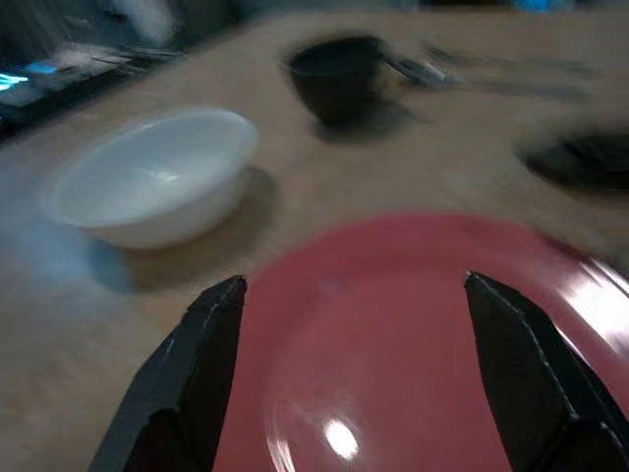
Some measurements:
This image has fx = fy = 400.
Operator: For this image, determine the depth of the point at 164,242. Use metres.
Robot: 0.284 m.
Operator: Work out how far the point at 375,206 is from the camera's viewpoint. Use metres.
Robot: 0.296 m, roughly.
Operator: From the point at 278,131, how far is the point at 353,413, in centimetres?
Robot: Roughly 30.4 cm in a straight line.
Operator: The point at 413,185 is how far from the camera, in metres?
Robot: Close to 0.308 m.
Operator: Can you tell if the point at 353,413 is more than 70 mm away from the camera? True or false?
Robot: True.
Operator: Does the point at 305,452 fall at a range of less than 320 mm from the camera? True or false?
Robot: True.
